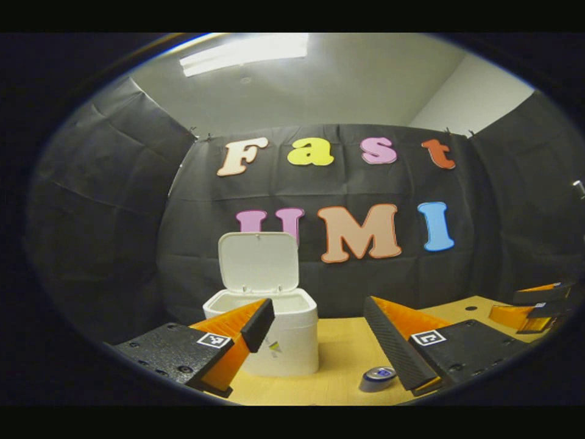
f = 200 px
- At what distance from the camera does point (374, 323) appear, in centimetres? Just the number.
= 10.7
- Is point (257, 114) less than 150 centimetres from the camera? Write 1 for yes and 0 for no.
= 0
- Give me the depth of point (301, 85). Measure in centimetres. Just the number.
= 143.0
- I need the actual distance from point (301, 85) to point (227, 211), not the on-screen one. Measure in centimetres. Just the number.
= 156.5
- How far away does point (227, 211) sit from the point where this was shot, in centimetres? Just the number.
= 88.9
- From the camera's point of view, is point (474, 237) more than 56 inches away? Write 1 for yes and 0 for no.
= 0
